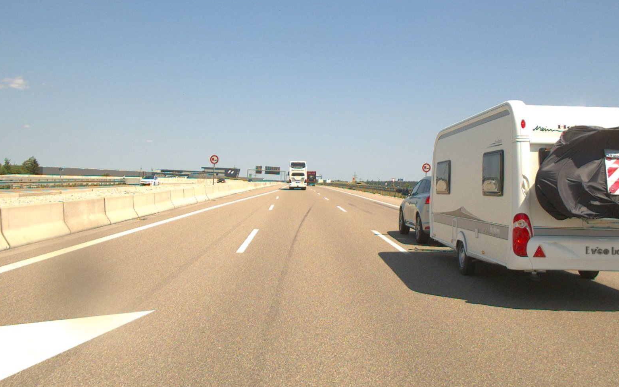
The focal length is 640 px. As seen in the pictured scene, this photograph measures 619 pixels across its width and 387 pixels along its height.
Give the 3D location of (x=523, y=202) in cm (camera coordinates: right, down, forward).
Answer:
(262, 10, 782)

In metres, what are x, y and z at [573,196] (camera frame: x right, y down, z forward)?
(2.88, 0.03, 6.97)

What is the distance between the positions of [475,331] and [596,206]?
175 centimetres

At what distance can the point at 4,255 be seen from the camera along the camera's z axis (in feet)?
40.2

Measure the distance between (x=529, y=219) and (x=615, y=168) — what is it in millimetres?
1377

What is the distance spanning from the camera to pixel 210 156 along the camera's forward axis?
55.1 meters

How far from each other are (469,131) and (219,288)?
4.76 metres

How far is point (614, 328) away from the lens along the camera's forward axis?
6845 mm

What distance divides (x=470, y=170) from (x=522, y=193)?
129 inches

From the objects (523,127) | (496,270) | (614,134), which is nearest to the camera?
(614,134)

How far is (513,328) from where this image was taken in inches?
265

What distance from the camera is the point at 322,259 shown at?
12.2 metres

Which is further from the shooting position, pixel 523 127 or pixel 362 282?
pixel 362 282

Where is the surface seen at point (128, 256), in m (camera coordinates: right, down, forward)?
(-3.41, 1.13, 12.13)

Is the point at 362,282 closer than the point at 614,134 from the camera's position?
No

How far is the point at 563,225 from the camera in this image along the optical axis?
6.92 m

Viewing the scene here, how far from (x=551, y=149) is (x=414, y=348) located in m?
2.60

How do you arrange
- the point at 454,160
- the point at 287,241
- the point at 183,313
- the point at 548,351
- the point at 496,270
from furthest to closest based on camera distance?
the point at 287,241, the point at 454,160, the point at 496,270, the point at 183,313, the point at 548,351

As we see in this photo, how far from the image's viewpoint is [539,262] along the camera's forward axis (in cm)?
711

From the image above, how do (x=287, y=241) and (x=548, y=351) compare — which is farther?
(x=287, y=241)

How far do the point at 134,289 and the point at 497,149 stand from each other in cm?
535

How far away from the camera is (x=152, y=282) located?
9324 millimetres

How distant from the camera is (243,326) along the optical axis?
667 centimetres
